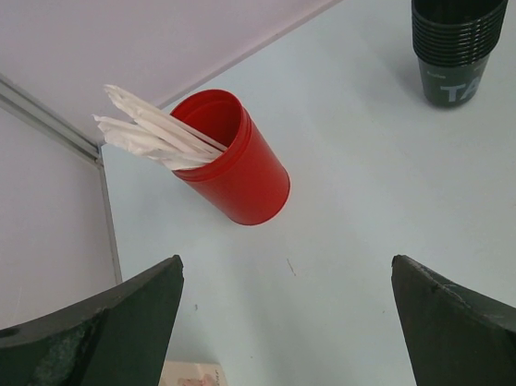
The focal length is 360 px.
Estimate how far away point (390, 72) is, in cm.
52.4
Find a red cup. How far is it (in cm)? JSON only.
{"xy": [246, 182], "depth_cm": 41.1}
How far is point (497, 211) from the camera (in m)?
0.405
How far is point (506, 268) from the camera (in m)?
0.381
